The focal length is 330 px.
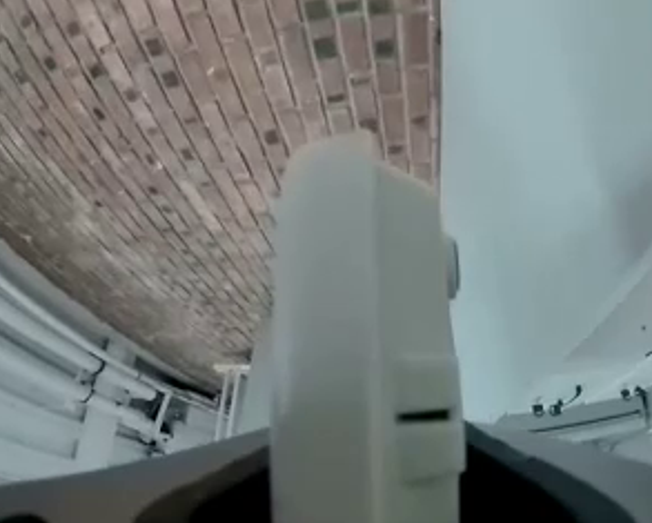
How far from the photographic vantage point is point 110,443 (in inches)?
72.31

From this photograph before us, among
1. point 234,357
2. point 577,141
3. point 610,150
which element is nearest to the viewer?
point 610,150

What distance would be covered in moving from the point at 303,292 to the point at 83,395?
2.03m

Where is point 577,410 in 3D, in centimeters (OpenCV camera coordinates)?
(83.6, 51.8, 88.4)

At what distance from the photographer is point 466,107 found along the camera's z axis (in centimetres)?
45.7

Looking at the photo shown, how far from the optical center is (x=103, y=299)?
5.004ft

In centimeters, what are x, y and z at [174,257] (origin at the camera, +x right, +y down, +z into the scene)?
(-55.0, -1.6, 120.0)

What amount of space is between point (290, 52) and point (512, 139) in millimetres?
505

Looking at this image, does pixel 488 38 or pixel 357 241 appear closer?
pixel 357 241

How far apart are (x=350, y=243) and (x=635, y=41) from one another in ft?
0.61

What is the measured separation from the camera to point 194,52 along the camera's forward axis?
625 mm

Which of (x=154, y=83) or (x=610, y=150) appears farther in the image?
(x=154, y=83)

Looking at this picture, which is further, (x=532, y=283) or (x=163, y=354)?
(x=163, y=354)

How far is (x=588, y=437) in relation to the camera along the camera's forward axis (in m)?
0.83

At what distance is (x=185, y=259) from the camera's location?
47.50 inches

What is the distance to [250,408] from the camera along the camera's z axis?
3.919ft

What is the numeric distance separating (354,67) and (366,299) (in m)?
0.69

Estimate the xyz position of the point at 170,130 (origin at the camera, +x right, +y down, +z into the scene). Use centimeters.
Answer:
(-38.9, -31.8, 78.1)

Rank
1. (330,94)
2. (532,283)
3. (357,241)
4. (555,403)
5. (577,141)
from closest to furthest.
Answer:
(357,241) < (577,141) < (532,283) < (555,403) < (330,94)

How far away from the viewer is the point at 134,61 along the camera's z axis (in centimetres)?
64.2

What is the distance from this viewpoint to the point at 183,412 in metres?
2.31

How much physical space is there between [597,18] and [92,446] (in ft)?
8.63

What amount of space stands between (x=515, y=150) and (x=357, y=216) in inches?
12.30
